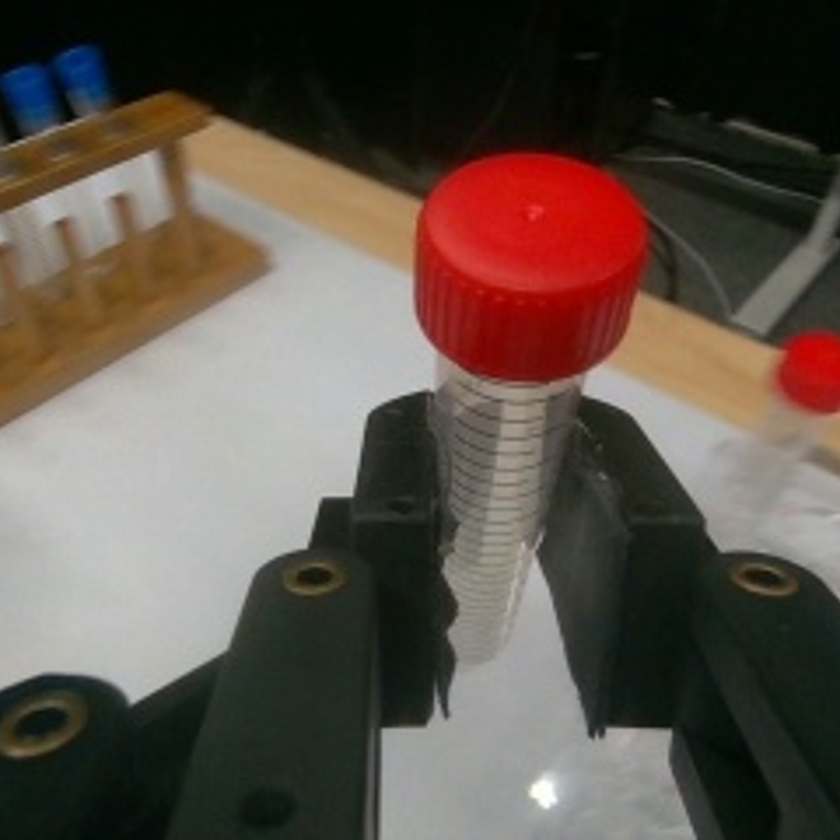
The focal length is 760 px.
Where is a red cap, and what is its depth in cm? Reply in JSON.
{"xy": [530, 236], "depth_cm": 5.7}
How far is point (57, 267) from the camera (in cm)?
37.7
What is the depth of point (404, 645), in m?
0.076
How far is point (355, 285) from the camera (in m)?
0.426
